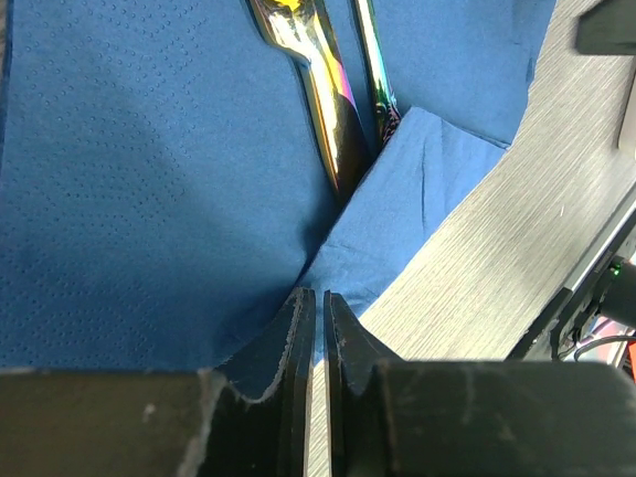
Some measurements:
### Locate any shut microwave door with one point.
I can't spot any shut microwave door.

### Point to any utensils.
x=325, y=76

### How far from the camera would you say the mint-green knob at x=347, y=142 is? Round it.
I can't see the mint-green knob here.

